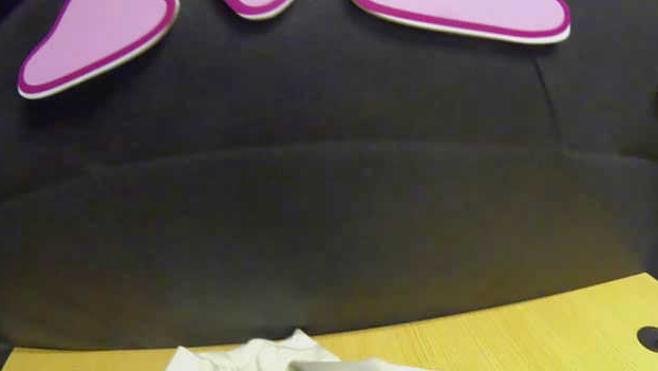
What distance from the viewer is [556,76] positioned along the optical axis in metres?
0.228

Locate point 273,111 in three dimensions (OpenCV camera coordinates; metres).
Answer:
(-0.043, -0.064, 0.248)

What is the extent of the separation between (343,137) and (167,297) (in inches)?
9.94

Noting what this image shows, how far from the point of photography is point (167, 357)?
33.0 cm

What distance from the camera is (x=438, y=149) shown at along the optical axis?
260mm

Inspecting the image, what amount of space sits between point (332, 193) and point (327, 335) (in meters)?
0.196

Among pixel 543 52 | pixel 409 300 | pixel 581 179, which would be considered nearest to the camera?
pixel 543 52

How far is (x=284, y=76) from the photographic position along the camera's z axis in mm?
238

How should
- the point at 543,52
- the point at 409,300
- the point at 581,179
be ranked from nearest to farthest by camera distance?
the point at 543,52, the point at 581,179, the point at 409,300

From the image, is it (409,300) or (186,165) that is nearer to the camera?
(186,165)

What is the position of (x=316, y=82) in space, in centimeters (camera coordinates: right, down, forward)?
(-1.2, -8.6, 24.0)

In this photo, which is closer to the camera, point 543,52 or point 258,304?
point 543,52

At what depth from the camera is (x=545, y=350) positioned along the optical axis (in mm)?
260

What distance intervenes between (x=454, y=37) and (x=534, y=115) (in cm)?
10.1

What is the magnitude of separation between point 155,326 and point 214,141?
0.251m

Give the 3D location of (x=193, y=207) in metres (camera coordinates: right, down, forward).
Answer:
(-0.116, 0.015, 0.275)

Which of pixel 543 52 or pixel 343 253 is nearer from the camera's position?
pixel 543 52

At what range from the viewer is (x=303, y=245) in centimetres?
29.6

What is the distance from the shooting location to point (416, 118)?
0.250 metres

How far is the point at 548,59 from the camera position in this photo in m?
0.223

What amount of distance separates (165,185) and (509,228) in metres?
0.317

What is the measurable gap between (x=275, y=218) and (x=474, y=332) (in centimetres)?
25.8

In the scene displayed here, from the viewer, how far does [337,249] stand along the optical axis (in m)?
0.300
